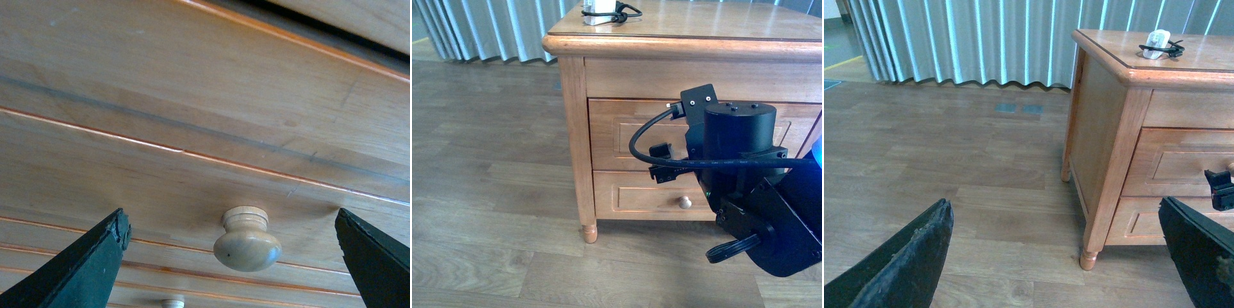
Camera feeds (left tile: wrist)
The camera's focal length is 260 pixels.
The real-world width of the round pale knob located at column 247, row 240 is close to 0.8 inches.
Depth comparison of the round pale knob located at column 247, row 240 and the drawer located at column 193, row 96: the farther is the round pale knob.
